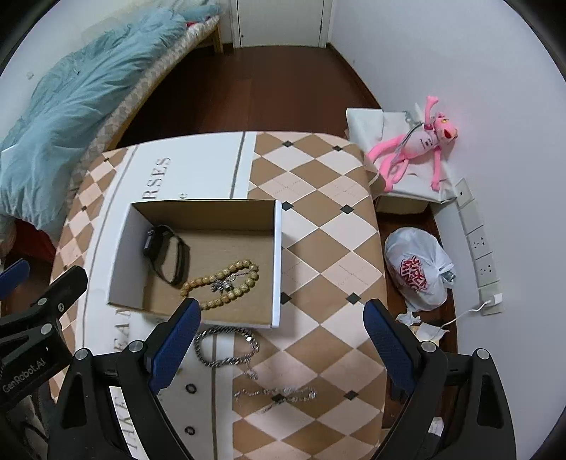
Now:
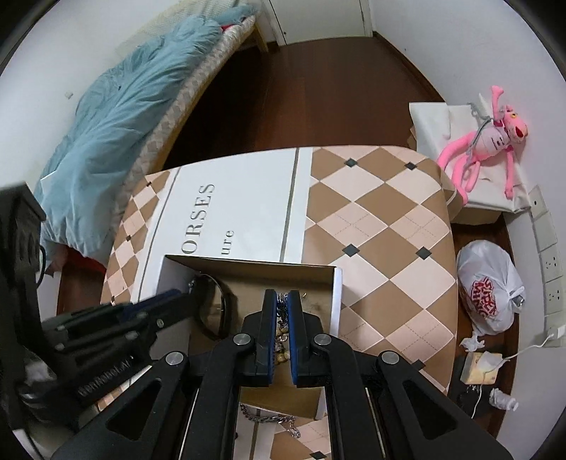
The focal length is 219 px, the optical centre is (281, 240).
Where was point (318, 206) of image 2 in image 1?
[259, 173]
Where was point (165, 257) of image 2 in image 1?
[131, 205]
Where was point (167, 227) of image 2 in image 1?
[124, 194]
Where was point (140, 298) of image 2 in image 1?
[94, 260]
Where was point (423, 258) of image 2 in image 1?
[347, 213]
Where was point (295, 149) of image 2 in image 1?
[242, 132]
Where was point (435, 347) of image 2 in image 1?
[367, 282]
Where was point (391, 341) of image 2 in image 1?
[326, 276]
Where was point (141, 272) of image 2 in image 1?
[96, 237]
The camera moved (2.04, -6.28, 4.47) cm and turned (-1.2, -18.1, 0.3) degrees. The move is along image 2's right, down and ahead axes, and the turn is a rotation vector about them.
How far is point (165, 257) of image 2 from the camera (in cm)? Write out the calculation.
Same point in image 1: (131, 205)
Lens distortion: too large to triangulate
Depth ≈ 20.7 cm
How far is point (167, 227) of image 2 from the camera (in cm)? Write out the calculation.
Same point in image 1: (124, 194)
Lens distortion: too large to triangulate
Depth ≈ 31.8 cm
